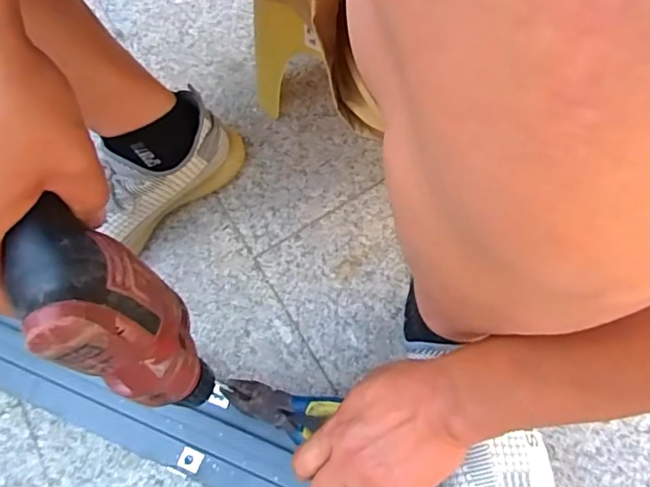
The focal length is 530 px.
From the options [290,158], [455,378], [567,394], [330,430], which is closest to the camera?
[567,394]

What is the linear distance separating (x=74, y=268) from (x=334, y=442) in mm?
253

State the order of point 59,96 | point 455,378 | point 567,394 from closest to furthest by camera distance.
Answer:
point 59,96, point 567,394, point 455,378

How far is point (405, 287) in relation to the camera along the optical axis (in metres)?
0.63

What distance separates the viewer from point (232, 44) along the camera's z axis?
78.9 centimetres

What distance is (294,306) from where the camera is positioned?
2.085ft

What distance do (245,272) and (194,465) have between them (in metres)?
0.22

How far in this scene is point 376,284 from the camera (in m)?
0.64

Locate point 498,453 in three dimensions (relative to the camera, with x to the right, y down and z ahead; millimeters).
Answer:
(147, 175, 450)

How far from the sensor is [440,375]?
1.281ft

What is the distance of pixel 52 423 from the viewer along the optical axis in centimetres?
61.9

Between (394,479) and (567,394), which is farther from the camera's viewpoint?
(394,479)

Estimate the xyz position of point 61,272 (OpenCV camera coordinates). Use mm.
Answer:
(-137, 14, 285)

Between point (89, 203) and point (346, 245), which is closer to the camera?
point (89, 203)

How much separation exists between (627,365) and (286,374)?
415 millimetres

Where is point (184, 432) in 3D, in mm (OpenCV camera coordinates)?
(-134, 180, 533)

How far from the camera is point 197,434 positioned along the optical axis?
20.93 inches

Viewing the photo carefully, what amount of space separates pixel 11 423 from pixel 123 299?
42.1cm

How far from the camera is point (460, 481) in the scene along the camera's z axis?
44.7 centimetres

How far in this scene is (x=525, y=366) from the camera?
313 mm

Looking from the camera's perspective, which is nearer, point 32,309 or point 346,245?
point 32,309

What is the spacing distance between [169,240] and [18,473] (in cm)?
29.2

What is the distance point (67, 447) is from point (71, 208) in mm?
409
